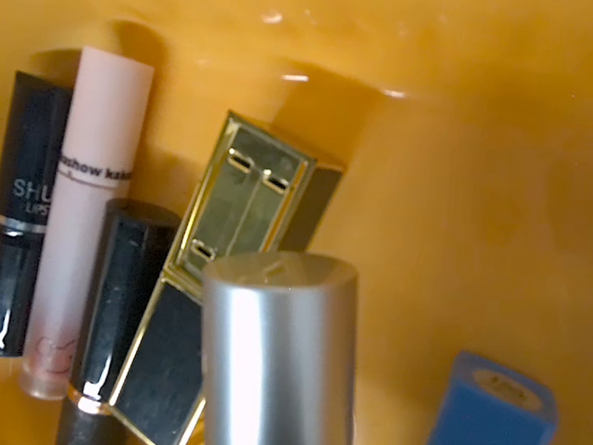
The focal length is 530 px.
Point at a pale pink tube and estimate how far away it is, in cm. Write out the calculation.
Location: (109, 103)
Endpoints: (46, 398), (118, 56)
Apparent size = sqrt((118 - 46)^2 + (398 - 56)^2) = 349 px
Physical size: about 9.0 cm
Depth = focal length * physical size / apparent size = 530 * 9.0 / 349 = 13.7 cm
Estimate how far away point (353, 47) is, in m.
0.116
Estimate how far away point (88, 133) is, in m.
0.135
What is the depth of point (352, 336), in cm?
7.6
